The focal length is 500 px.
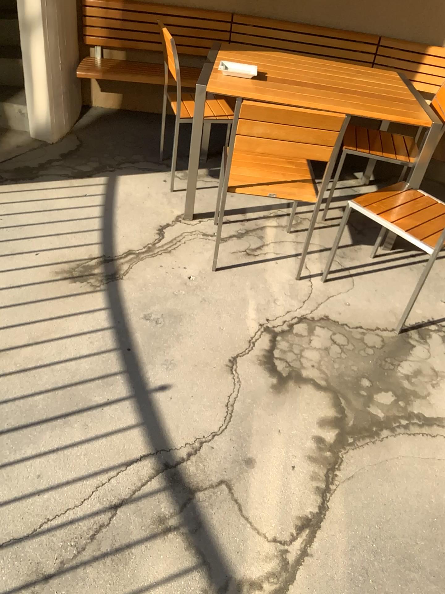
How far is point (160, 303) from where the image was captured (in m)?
2.23

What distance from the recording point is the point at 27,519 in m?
1.43

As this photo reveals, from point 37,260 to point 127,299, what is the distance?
51 cm

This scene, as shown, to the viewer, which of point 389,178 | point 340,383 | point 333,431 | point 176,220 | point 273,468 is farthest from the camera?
point 389,178

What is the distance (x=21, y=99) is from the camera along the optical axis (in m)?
3.66

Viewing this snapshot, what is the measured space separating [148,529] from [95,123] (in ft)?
10.1

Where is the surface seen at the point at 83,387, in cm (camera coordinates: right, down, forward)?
(-51, 34, 182)

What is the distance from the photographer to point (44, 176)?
3.01 meters

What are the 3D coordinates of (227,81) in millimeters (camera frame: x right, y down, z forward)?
(18, -1067, 2475)

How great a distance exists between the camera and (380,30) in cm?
363

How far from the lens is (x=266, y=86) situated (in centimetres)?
250

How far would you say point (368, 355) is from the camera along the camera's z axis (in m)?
2.16

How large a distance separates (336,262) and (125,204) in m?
1.25

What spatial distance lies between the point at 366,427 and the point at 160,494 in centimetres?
81

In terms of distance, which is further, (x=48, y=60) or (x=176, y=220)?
(x=48, y=60)

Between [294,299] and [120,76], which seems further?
[120,76]

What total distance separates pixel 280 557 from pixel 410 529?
1.46 ft

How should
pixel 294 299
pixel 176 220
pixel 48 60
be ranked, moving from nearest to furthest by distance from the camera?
pixel 294 299, pixel 176 220, pixel 48 60

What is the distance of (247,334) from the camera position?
2.16 meters

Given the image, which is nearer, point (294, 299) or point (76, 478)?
point (76, 478)

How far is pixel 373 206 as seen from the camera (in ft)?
7.50

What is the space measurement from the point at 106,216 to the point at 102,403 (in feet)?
4.26

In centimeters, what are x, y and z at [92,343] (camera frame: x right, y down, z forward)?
(-53, 19, 200)
